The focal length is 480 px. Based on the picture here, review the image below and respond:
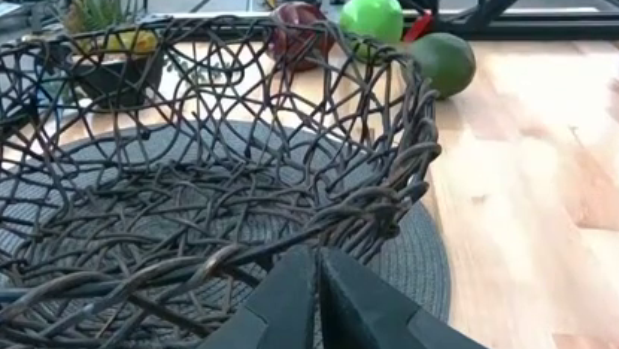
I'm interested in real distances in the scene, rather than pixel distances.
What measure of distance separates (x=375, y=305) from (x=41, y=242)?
0.317m

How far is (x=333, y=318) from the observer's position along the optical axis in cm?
8.7

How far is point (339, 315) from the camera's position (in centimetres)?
8.3

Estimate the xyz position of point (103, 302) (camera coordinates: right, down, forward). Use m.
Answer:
(-0.062, 0.039, 0.141)

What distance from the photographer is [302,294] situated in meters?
0.079

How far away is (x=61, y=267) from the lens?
0.967ft

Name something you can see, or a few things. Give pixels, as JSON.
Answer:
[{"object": "basket", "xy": [121, 193]}]

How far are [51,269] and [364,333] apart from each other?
287 millimetres

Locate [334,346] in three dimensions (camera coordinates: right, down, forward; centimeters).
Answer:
(0.4, 3.1, 8.7)

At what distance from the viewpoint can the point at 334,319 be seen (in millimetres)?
86

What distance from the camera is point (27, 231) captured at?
0.335 m

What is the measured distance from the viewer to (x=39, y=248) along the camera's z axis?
31.6cm

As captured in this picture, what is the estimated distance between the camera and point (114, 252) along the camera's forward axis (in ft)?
1.018
